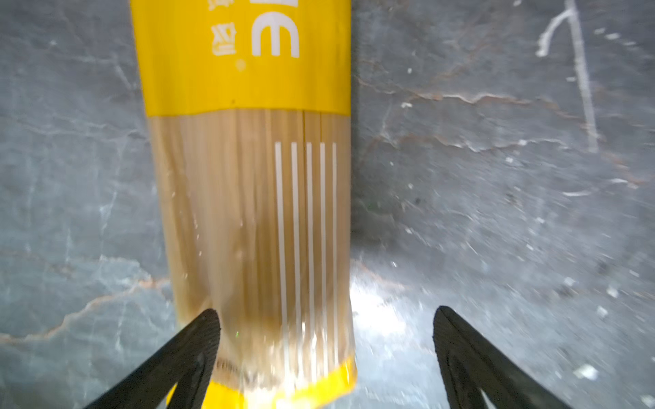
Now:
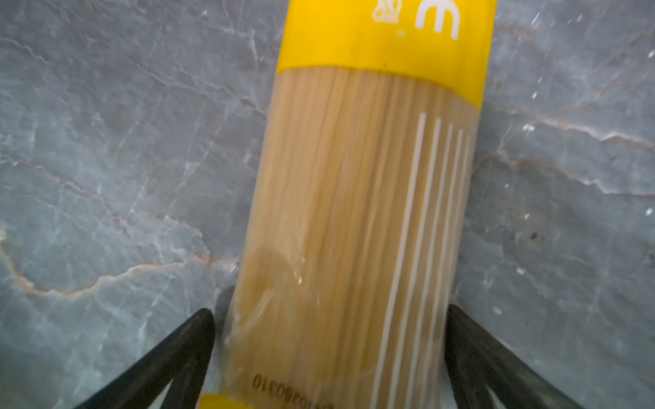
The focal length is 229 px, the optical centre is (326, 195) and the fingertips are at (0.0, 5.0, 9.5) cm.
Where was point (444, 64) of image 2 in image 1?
[290, 87]
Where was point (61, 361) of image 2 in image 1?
[63, 380]
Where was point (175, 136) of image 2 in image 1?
[78, 184]
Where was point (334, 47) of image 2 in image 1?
[187, 93]
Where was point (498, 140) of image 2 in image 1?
[380, 123]
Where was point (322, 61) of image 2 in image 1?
[179, 110]
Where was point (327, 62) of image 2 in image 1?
[183, 111]
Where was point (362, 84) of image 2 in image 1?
[220, 124]
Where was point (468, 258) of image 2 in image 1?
[366, 231]
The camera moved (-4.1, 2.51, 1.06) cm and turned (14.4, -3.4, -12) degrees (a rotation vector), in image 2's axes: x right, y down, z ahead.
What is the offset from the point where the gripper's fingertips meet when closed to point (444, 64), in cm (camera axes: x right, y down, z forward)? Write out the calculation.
Same point in image 1: (290, 87)
Lens distortion: small
Without the rotation = (290, 87) rotated by (-14.4, 3.4, 12) degrees = (322, 148)
Disparity in x = 322 - 444 = -122 px
Pixels from centre = 322 - 326 = -4 px
Depth = (focal length · move right - pixels from centre · move ahead) / disparity = (229 · (-4.1) - (-4) · 1.06) / (-122) = (-938.9 - (-4.24)) / (-122) = -934.66 / (-122) = 7.7 cm
Right of the camera ≈ 3.9 cm
Down from the camera ≈ -4.1 cm
Offset = (right, down, depth) - fingertips = (3.9, -4.1, 7.7) - (0.0, 5.0, 9.5) = (3.9, -9.1, -1.8) cm
Would the fingertips close on that exact spot? no
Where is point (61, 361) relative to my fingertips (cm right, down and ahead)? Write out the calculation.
Same point in image 1: (63, 380)
Lens distortion: small, but non-square pixels can throw off triangulation
Depth ≈ 9.9 cm
Right of the camera ≈ -11.4 cm
Down from the camera ≈ 6.7 cm
Offset = (right, down, depth) - fingertips = (-11.4, 6.7, 9.9) - (0.0, 5.0, 9.5) = (-11.4, 1.7, 0.4) cm
Would the fingertips close on that exact spot? no
